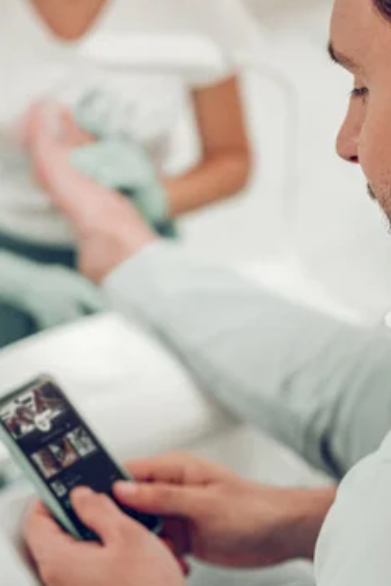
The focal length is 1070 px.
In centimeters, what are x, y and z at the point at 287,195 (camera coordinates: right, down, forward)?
(21, -22, 238)

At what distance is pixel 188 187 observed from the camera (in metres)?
1.46

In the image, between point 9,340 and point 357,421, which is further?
point 9,340

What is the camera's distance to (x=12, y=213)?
1434 millimetres

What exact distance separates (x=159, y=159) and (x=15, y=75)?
0.24 metres

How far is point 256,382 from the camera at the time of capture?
1.04 meters

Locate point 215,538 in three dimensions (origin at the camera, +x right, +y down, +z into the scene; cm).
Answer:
(2, 21, 90)

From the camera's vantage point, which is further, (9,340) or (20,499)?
(9,340)

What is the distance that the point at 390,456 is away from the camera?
61 centimetres

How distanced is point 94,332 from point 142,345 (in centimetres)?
6

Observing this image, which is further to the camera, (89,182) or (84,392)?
(89,182)

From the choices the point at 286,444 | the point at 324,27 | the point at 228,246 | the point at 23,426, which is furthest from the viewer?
the point at 324,27

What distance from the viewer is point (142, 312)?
1157 millimetres

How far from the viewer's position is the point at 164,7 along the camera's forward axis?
142 cm

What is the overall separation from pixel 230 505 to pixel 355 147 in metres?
0.33

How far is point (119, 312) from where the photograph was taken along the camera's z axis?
3.90 ft

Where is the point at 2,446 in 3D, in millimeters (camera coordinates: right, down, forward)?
(-171, 136, 956)

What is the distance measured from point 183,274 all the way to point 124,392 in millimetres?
163

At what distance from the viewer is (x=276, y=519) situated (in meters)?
0.90

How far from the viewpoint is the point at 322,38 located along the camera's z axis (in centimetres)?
274

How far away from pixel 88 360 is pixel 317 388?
244mm

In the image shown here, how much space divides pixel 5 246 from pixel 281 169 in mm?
1114

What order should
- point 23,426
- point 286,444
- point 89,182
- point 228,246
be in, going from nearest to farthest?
point 23,426, point 286,444, point 89,182, point 228,246
